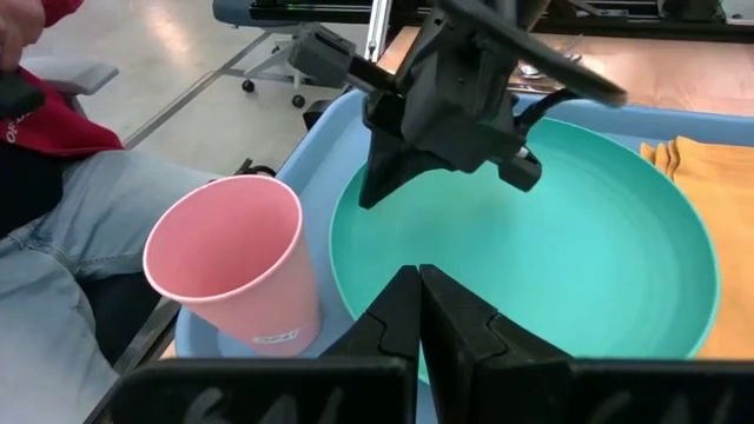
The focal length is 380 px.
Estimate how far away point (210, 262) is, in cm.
22.7
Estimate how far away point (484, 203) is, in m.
0.314
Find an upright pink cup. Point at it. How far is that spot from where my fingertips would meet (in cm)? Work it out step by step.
Where the fingertips would meet: at (415, 279), depth ≈ 10.9 cm
Upright pink cup: at (230, 259), depth ≈ 23.9 cm
Ahead = object depth - fingertip depth = 23.9 - 10.9 = 13.0 cm
Right of the fingertips ≈ -10.4 cm
Down from the fingertips ≈ 1.0 cm
Distance = √(ahead² + right² + down²) = √(13.0² + (-10.4)² + 1.0²) = 16.7 cm
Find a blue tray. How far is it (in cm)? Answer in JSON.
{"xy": [342, 112], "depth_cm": 41.3}
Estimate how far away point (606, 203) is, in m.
0.293
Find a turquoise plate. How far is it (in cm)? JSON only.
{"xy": [554, 259], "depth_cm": 27.4}
